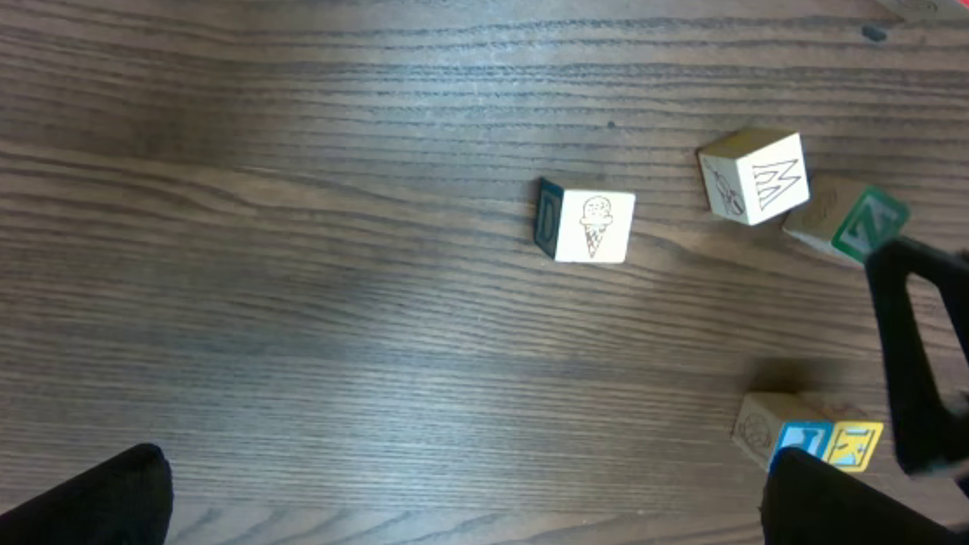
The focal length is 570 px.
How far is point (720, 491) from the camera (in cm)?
32.4
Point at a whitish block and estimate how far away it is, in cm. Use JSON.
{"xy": [755, 168], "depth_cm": 23.0}
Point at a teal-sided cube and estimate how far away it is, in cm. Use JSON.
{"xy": [851, 217], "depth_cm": 24.5}
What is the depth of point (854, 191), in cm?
24.6
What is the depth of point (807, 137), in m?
0.262
